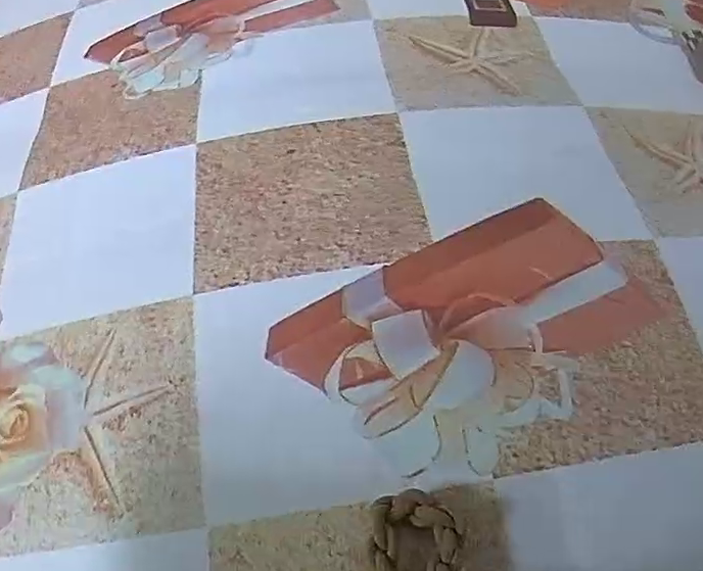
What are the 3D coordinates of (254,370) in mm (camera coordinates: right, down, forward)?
(-24, 20, 154)

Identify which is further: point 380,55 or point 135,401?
point 380,55

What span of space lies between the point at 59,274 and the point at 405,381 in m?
0.11

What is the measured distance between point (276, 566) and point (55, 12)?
0.944ft

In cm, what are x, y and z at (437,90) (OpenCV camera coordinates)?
(2.8, -7.0, 21.5)

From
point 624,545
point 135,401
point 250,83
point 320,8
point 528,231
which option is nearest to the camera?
point 624,545

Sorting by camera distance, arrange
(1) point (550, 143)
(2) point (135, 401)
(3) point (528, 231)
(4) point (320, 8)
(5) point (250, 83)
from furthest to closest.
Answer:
(4) point (320, 8) > (5) point (250, 83) > (1) point (550, 143) > (3) point (528, 231) > (2) point (135, 401)

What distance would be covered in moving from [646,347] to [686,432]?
1.00 inches

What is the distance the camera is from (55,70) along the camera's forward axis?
24.3cm

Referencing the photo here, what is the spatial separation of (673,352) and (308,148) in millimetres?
125

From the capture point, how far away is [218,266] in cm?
17.4

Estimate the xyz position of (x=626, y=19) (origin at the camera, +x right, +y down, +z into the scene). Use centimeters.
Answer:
(11.6, -12.8, 25.0)

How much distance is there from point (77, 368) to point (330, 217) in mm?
82

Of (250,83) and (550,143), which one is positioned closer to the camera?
(550,143)

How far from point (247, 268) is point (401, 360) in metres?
0.05

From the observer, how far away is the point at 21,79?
245mm

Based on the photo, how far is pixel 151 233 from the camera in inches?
7.21

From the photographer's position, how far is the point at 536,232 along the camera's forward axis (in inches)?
6.91

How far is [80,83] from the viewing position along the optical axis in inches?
9.26

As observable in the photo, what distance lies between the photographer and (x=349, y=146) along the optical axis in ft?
0.65

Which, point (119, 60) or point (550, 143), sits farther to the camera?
point (119, 60)

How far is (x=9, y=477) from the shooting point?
14.1cm

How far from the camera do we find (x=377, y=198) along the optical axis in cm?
18.5
